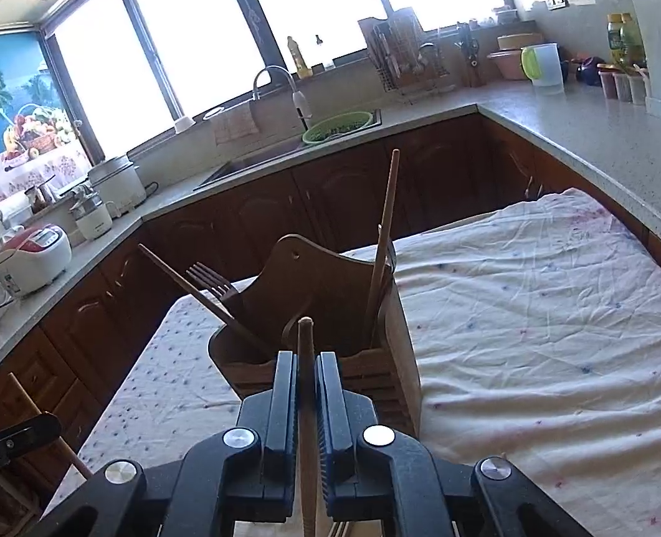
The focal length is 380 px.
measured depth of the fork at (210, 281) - 0.32 m.
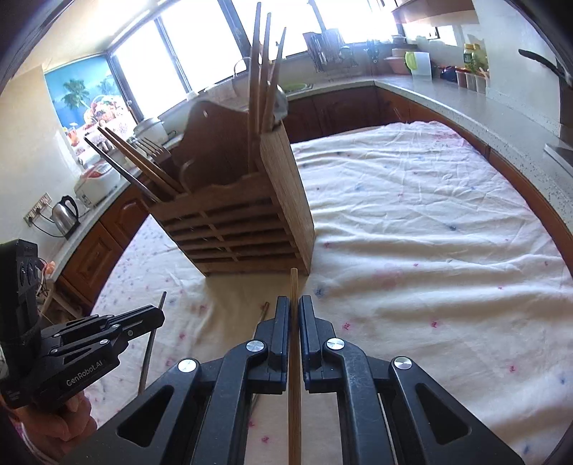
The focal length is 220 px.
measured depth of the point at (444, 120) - 0.38 m.
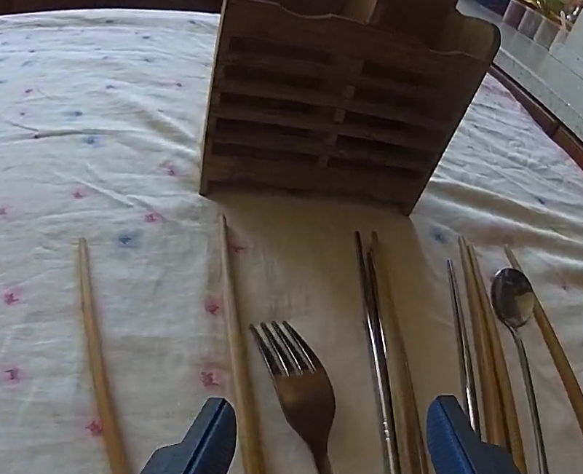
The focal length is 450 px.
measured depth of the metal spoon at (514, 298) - 0.24 m.
